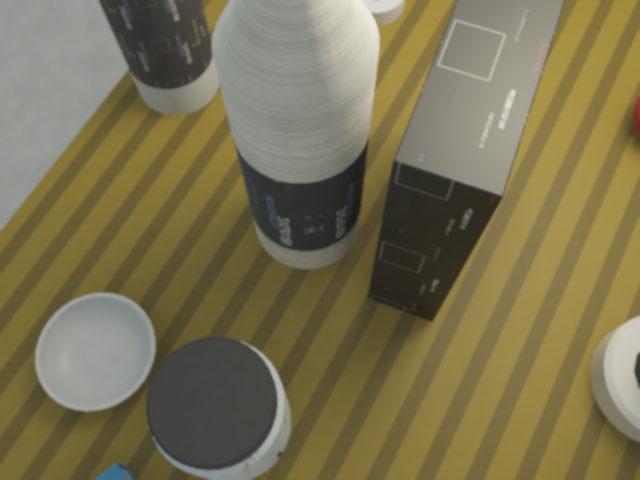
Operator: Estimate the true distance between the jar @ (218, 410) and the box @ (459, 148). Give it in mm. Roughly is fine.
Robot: 206 mm
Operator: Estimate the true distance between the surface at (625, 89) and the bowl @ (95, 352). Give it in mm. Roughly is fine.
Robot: 519 mm
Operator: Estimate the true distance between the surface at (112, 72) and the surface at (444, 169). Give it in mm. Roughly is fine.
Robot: 1629 mm
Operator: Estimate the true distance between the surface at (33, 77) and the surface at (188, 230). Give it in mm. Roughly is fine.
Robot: 1440 mm
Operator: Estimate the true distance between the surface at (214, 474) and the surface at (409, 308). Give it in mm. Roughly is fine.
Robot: 201 mm
